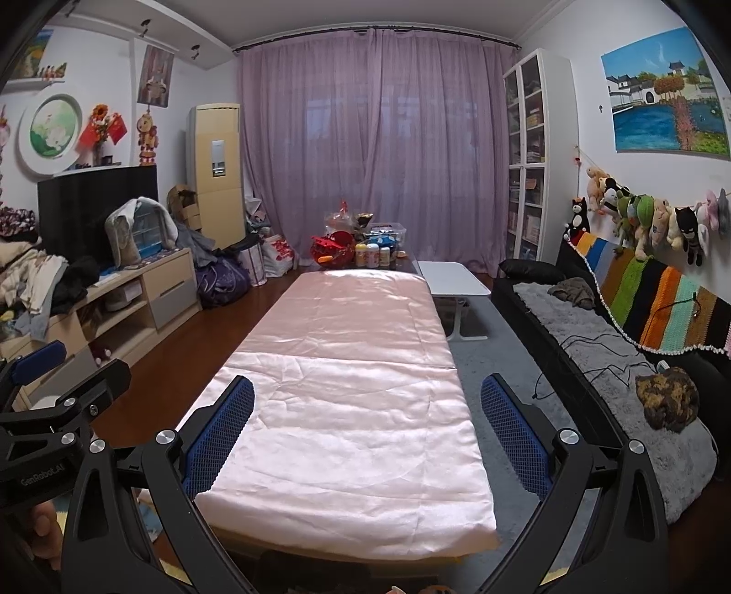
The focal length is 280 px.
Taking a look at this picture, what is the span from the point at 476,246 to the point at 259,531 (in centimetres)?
262.0

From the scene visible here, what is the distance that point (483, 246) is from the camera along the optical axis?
2.435 metres

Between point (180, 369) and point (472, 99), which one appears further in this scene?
point (472, 99)

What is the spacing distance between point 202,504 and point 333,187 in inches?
99.40

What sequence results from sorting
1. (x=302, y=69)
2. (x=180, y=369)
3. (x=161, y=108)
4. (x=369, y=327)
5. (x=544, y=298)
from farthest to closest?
(x=302, y=69) → (x=161, y=108) → (x=544, y=298) → (x=180, y=369) → (x=369, y=327)

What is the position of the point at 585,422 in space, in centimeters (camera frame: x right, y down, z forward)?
(79.5, 43.8, 71.0)

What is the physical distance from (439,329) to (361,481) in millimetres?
490

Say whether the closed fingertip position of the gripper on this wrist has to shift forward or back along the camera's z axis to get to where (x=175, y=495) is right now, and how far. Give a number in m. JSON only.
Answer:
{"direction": "back", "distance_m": 0.085}

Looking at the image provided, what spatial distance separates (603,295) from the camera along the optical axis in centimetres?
117.0

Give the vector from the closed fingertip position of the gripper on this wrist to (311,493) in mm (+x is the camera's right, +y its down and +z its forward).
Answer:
(-74, 230, 190)

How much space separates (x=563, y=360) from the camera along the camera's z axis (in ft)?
3.008

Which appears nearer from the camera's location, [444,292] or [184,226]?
[444,292]

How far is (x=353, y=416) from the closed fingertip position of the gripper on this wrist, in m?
0.376

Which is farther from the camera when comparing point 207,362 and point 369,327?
point 207,362

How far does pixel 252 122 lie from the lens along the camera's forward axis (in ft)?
7.140

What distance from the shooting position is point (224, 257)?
205.4 cm

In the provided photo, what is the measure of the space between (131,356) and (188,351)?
37.5cm

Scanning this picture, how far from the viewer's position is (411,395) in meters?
0.512

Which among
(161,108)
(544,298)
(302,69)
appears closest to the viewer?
(544,298)

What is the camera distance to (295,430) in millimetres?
432

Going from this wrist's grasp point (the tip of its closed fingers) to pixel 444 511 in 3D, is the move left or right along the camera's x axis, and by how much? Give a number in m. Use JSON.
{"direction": "right", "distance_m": 0.104}

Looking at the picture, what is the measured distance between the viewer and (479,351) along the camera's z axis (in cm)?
131.4

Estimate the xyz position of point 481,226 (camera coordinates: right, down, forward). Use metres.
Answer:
(1.083, -0.683, 2.379)

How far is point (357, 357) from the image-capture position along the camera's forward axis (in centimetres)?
63.3

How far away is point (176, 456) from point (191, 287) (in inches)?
78.48

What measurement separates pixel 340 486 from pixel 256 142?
2821 mm

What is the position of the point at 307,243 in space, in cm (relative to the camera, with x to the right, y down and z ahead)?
(-55.7, -56.1, 266.8)
